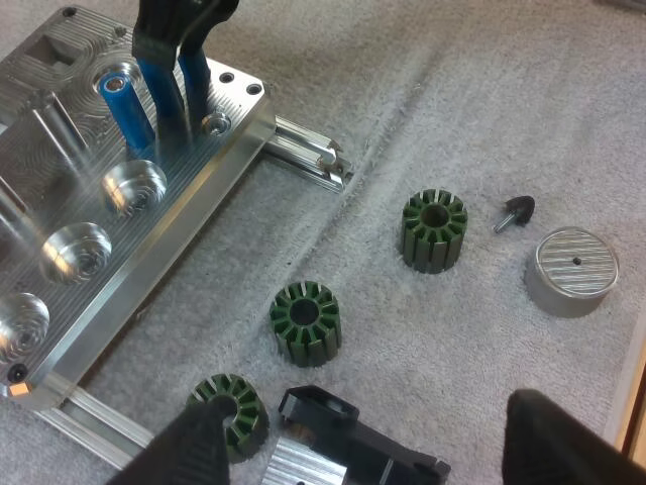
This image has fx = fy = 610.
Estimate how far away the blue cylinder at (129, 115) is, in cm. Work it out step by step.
True size ≈ 4.5 cm
Endpoints: (109, 74), (145, 146)
Apparent size = √((145 − 109)² + (146 − 74)²) = 80 px
Distance from the camera = focal length × true size / apparent size = 610 × 4.5 / 80 = 34.3 cm
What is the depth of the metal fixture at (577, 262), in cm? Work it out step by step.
True size ≈ 5.2 cm
Endpoints: (542, 307), (598, 237)
Apparent size = √((598 − 542)² + (307 − 237)²) = 90 px
Distance from the camera = focal length × true size / apparent size = 610 × 5.2 / 90 = 35.2 cm
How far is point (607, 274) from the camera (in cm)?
35.1
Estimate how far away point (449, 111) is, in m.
0.445
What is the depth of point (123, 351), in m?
0.367
